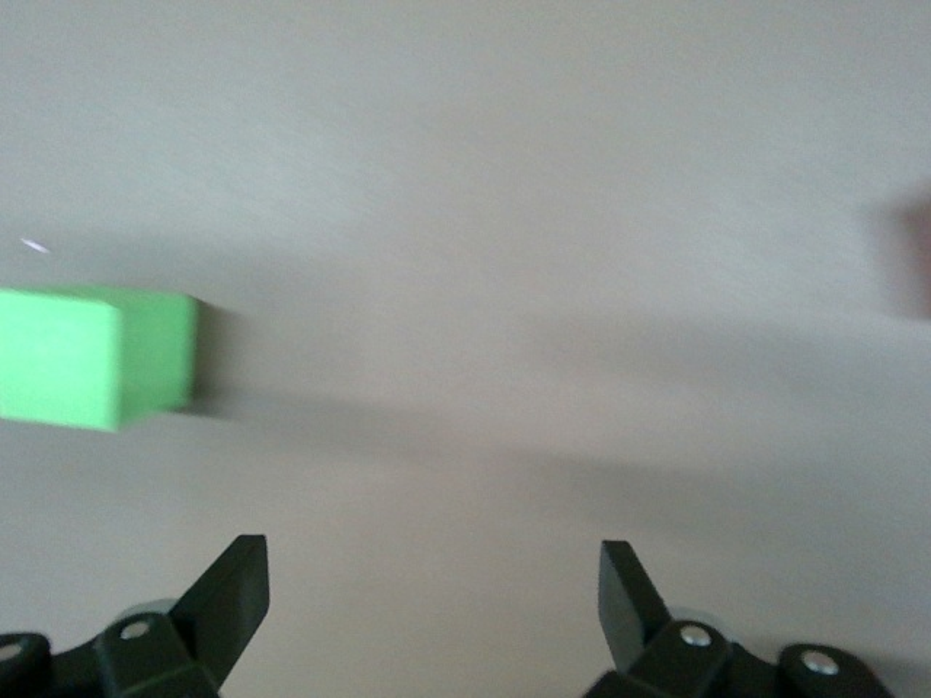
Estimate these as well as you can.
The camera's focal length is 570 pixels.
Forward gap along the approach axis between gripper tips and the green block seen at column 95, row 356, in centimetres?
8.8 cm

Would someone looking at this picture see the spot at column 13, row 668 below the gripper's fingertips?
Yes

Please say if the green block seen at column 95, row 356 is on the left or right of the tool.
Left

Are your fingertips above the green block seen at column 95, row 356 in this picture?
No

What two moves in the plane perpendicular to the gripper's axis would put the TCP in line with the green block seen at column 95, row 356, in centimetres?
15.6 cm to the left / 5.4 cm up

